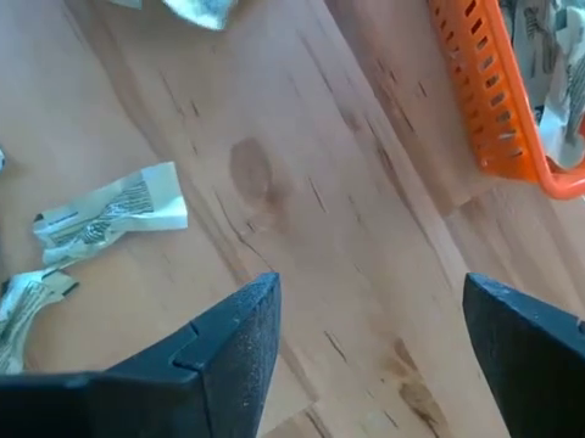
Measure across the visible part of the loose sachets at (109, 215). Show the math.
Physical size ≈ 5.8 cm
Opposite edges: (37, 239), (180, 192)
Size in the image = sqrt((180 - 37)^2 + (239 - 192)^2) = 151 px
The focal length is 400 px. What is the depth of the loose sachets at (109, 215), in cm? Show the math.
Depth = focal length * physical size / size in the image = 400 * 5.8 / 151 = 15.4 cm
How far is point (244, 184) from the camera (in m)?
0.173
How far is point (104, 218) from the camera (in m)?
0.155
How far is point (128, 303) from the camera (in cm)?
16.4
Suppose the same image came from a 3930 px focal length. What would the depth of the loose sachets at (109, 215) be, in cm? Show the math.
Depth = focal length * physical size / size in the image = 3930 * 5.8 / 151 = 151.0 cm
